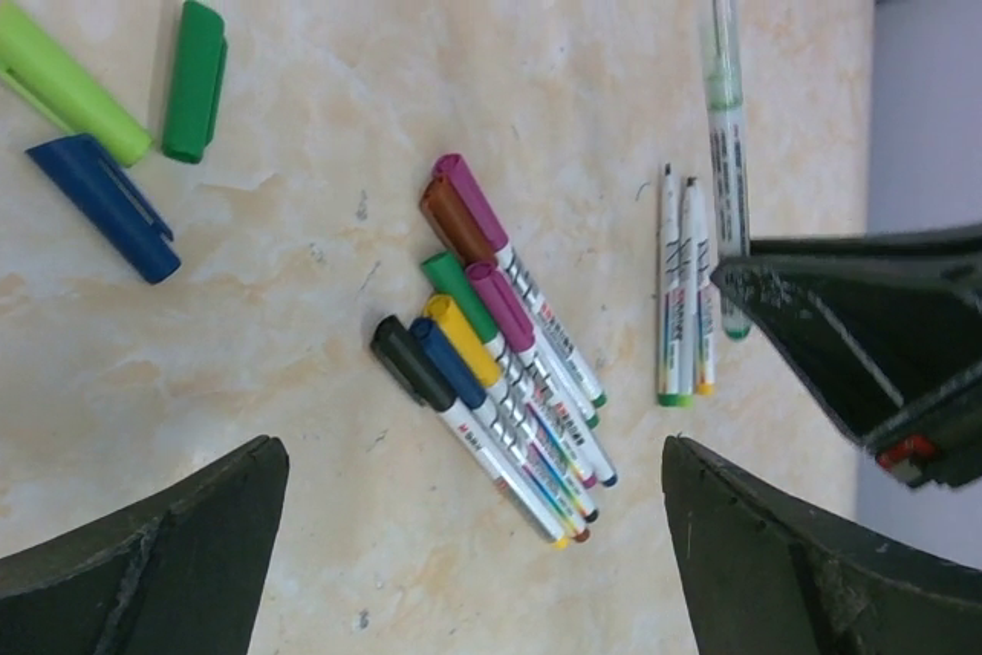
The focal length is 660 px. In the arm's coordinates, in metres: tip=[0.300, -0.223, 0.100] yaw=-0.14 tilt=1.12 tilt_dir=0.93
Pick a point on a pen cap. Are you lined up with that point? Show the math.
Pen cap: at (71, 159)
Going straight down, the gripper lands at: (281, 436)
Offset right in the picture: about -0.065 m
Offset up in the picture: about 0.069 m
Picture right, in the arm's axes = (cos(yaw), sin(yaw)) = (cos(-0.14), sin(-0.14)) = (0.990, -0.140)
Picture up, in the arm's axes = (-sin(yaw), cos(yaw)) = (0.140, 0.990)
Move = offset right * picture right + offset up * picture up = -0.065 * (0.990, -0.140) + 0.069 * (0.140, 0.990) = (-0.055, 0.077) m
Target = tip + move = (0.300, -0.223) + (-0.055, 0.077) = (0.245, -0.146) m
Length of the move = sqrt((-0.055)^2 + 0.077^2) = 0.095 m
Lined up (within 0.02 m)? 0.095 >= 0.02, so no
